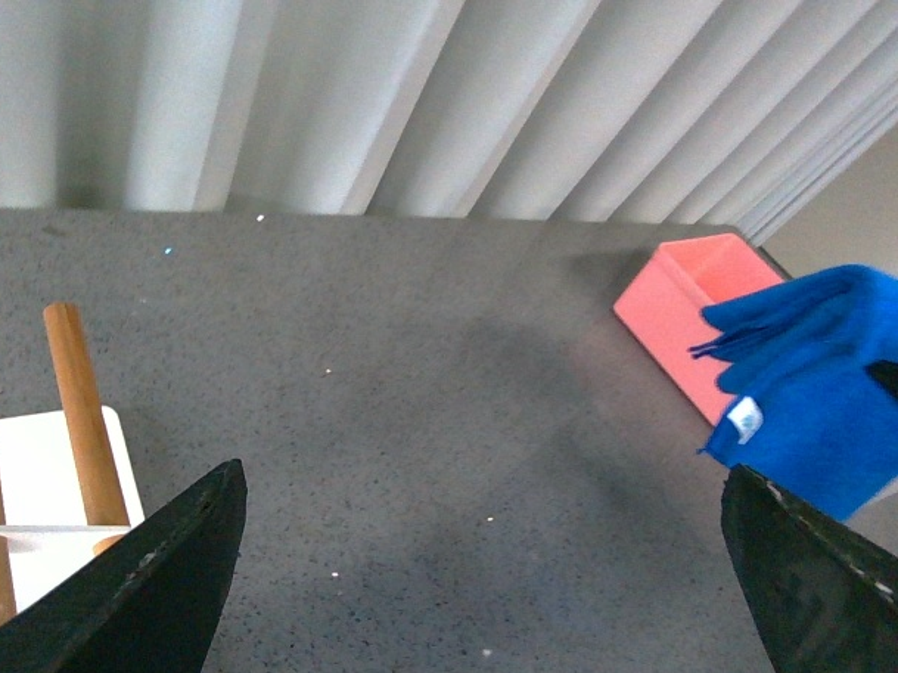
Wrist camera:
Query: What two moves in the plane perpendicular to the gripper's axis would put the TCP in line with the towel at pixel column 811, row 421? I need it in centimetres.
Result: right by 22.3 cm; down by 13.6 cm
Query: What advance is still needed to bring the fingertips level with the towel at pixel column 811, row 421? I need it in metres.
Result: 0.208 m
